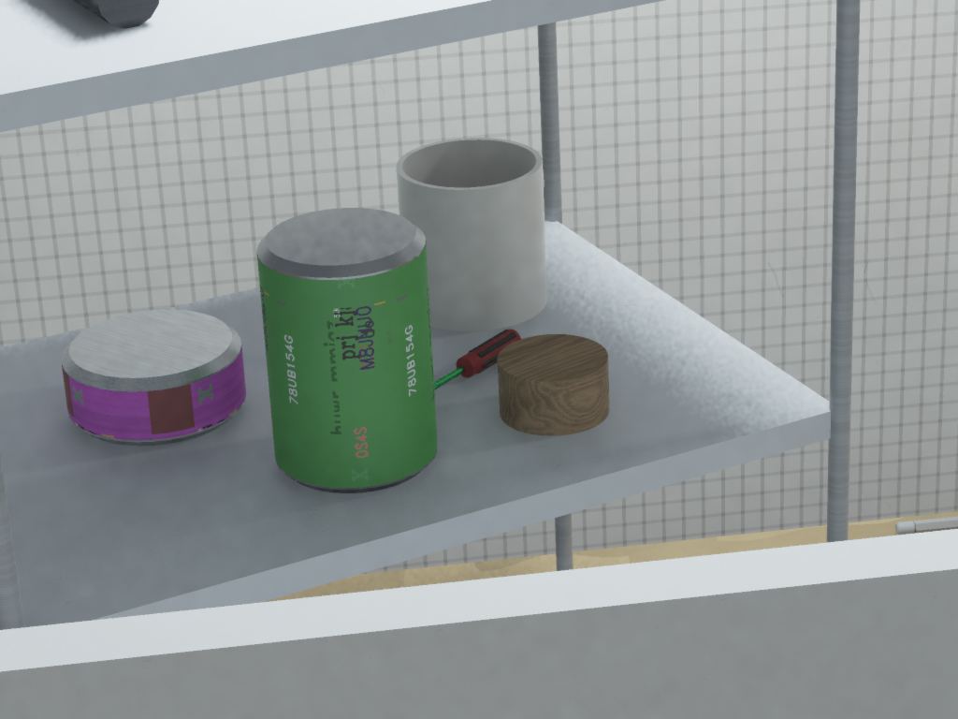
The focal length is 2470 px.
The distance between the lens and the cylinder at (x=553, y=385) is 113 cm.
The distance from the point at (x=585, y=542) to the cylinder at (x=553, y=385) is 70 cm.
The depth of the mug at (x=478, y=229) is 122 cm.
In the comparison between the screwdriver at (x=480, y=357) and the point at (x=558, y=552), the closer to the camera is the screwdriver at (x=480, y=357).
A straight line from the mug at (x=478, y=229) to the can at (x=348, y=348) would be 18 cm long.
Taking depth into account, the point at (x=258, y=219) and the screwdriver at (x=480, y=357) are 51 cm apart.
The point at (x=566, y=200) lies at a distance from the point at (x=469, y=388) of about 54 cm.
